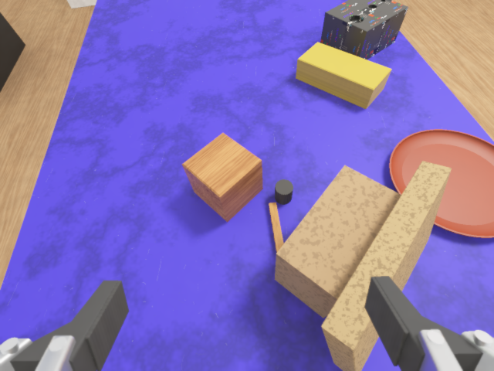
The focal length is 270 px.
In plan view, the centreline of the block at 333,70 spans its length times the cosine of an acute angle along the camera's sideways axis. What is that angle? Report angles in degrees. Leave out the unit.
40
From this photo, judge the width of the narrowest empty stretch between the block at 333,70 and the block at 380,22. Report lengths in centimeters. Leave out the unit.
2.7
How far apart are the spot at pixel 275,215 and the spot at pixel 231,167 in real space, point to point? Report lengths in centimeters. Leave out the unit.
7.3
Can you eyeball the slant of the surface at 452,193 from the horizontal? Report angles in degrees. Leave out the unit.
0
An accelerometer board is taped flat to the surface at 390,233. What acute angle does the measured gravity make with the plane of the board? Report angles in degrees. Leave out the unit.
73
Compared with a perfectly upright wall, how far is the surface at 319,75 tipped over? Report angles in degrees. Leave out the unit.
0
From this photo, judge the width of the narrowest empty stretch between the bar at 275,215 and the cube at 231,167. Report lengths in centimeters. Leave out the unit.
2.0
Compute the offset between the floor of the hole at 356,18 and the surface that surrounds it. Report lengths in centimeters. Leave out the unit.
0.7
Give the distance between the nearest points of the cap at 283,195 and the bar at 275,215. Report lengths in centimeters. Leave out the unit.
0.4
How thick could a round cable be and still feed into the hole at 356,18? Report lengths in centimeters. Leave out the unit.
2.2
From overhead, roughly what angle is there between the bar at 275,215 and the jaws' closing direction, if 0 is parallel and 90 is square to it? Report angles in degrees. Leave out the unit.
85
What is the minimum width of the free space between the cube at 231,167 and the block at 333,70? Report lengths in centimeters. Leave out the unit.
18.9
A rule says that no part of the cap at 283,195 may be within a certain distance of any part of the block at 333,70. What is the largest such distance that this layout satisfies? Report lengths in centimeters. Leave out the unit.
17.7
